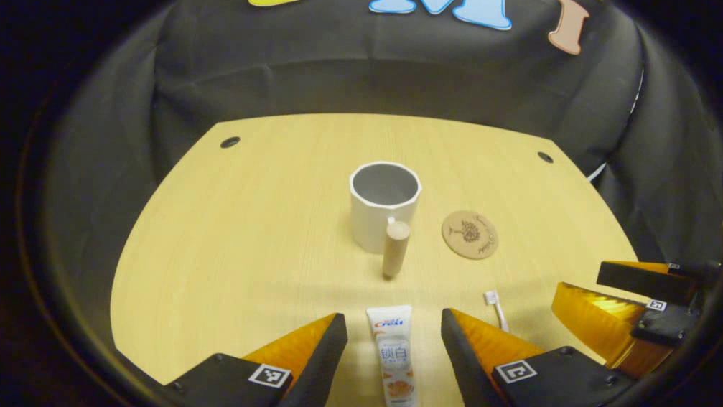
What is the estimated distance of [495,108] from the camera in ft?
1.771

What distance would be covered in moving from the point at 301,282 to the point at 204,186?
1.135 feet

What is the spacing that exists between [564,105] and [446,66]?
15.37 inches

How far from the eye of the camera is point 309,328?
0.117 m

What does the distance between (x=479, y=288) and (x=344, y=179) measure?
1.040 ft

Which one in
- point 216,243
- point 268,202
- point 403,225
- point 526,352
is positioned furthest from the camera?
point 268,202

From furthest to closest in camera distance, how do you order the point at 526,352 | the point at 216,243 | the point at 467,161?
the point at 467,161
the point at 216,243
the point at 526,352

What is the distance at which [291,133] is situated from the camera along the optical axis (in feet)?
1.845

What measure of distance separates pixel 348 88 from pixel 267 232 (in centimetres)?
46.1

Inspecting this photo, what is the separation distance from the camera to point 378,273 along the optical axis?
292mm

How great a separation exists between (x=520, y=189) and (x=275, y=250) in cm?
51.6

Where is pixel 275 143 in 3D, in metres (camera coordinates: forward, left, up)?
(0.530, 0.219, 0.168)

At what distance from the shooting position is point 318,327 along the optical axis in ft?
0.390

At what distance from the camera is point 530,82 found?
44.0 cm

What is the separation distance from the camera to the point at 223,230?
0.337 m

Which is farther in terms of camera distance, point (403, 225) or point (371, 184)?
point (371, 184)

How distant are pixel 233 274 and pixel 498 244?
416 mm

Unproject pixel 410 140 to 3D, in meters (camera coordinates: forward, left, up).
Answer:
(0.542, -0.118, 0.180)

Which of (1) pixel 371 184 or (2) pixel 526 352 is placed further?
(1) pixel 371 184

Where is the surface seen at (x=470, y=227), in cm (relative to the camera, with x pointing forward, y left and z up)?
(35.0, -18.1, -4.6)

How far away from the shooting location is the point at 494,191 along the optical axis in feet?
1.392

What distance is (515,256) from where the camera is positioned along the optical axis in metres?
0.305

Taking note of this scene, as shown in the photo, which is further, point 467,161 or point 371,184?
point 467,161
